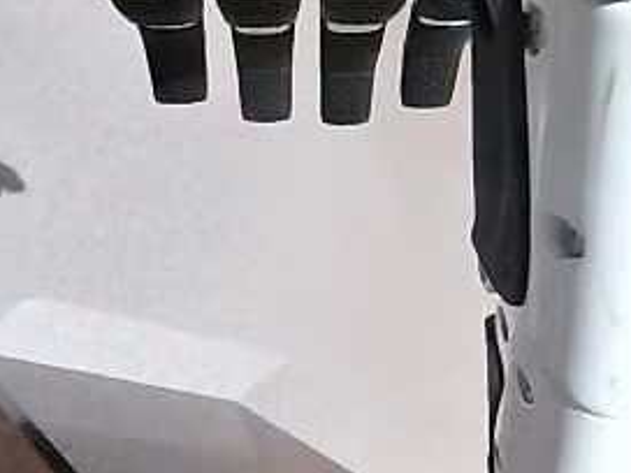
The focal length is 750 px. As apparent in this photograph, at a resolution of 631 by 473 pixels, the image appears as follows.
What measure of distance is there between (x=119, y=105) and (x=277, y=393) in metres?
0.351

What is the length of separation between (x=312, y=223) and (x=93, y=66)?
30.6 centimetres

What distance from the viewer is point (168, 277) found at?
751 millimetres

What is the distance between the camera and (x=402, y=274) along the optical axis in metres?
0.964

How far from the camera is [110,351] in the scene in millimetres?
711

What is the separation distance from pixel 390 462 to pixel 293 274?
10.59 inches

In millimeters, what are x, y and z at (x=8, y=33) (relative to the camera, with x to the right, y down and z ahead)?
(-277, -182, 656)

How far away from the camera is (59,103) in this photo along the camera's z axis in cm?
68.4

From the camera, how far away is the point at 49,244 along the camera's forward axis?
2.219 ft

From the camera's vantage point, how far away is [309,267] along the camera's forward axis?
0.868 meters

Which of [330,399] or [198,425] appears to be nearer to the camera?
[198,425]

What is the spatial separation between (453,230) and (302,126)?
28.3 centimetres

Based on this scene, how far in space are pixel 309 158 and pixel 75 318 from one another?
327 millimetres

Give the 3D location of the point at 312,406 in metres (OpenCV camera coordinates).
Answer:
(-0.005, 0.191, 0.861)

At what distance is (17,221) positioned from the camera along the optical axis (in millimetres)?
658

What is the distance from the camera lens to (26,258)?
0.662 metres

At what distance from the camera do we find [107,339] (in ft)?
2.328

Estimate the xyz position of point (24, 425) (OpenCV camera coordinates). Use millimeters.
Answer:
(-182, 117, 478)

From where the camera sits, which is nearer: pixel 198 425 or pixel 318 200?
pixel 198 425

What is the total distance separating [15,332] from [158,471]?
262mm

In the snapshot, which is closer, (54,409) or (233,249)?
(54,409)
